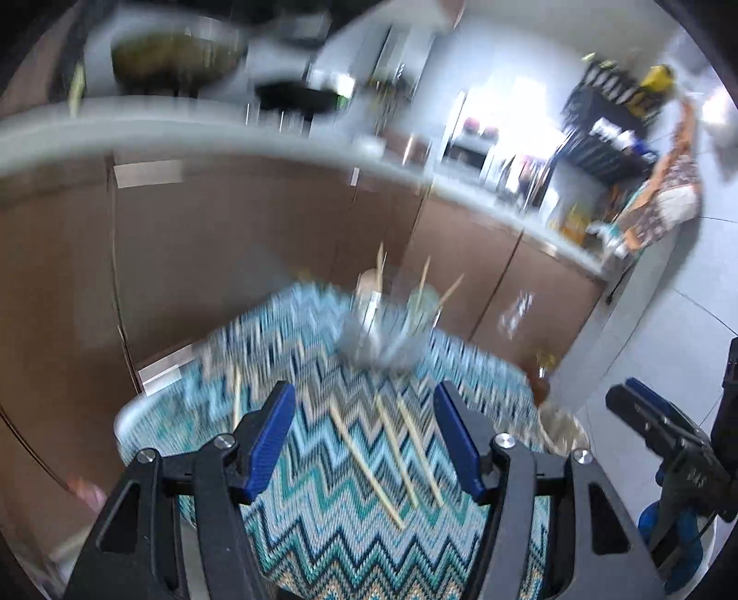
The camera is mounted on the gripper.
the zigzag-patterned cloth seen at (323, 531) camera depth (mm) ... 226
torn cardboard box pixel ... Not in the image
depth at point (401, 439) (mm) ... 366
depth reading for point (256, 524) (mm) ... 210
